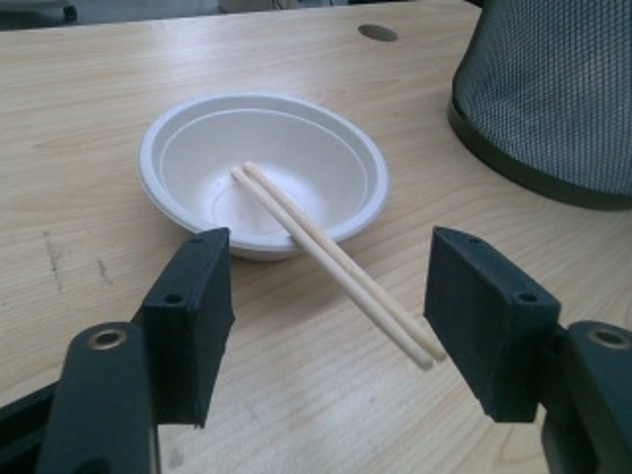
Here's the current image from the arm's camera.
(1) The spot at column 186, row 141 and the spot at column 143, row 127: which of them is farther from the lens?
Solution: The spot at column 143, row 127
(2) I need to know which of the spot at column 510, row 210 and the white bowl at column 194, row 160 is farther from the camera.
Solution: The spot at column 510, row 210
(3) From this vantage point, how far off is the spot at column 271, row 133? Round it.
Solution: 26 centimeters
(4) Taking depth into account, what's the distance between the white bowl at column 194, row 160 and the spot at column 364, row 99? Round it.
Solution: 20 centimeters
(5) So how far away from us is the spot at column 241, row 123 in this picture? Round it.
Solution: 26 centimeters
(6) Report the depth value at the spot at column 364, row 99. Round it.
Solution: 39 centimeters
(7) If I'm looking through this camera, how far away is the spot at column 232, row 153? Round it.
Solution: 26 centimeters
